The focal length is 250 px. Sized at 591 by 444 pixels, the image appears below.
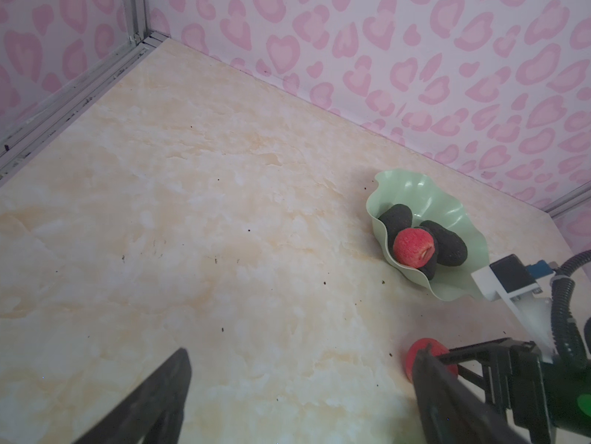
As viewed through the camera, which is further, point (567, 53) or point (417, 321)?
point (567, 53)

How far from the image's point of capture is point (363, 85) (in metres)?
0.575

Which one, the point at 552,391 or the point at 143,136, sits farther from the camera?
the point at 143,136

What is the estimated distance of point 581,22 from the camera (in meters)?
0.446

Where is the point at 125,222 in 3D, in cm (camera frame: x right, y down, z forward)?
(-19.7, 0.0, 29.4)

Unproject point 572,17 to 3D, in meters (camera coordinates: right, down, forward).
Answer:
(0.509, -0.350, 0.443)

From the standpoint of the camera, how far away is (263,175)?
16.09 inches

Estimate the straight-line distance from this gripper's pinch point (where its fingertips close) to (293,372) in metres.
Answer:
0.205

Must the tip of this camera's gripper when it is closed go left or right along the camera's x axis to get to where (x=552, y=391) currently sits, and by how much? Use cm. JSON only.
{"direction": "right", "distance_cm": 21.5}

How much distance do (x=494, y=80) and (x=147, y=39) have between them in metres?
0.746

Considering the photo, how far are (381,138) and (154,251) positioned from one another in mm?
542

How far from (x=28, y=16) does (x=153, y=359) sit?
446 mm

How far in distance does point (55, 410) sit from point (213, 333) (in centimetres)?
12.4

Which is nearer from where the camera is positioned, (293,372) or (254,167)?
(293,372)

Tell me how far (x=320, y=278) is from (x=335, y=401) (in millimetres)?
133

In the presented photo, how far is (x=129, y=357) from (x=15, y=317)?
0.324 feet

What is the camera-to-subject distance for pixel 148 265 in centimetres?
27.8

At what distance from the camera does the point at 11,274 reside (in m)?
0.234

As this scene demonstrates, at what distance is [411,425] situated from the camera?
28.4cm

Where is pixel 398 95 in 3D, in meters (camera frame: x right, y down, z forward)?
(0.245, -0.280, 0.581)

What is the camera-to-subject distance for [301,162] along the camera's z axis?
0.458 meters

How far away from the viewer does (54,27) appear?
1.222ft

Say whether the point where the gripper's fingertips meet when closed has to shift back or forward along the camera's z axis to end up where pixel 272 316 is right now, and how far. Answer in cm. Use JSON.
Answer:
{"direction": "forward", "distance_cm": 20.0}

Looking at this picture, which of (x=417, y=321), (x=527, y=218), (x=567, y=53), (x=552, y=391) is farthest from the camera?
(x=527, y=218)

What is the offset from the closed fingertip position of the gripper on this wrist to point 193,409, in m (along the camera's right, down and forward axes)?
(-0.093, 0.108, 0.133)

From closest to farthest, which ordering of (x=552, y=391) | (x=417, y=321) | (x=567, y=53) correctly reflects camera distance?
1. (x=552, y=391)
2. (x=417, y=321)
3. (x=567, y=53)

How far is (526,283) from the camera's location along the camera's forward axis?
9.35 inches
